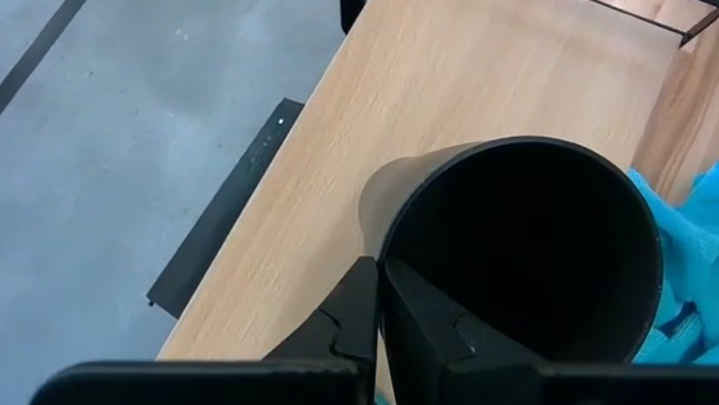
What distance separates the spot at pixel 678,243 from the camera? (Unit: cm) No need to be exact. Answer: Around 35 cm.
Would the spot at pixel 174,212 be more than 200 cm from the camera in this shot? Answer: no
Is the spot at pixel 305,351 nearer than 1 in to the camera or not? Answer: no
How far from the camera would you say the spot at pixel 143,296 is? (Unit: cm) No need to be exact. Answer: I'd estimate 126 cm.
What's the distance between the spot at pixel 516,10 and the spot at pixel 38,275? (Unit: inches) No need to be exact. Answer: Estimated: 62 in.
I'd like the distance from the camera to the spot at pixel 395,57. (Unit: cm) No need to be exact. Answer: Somewhere near 28 cm.
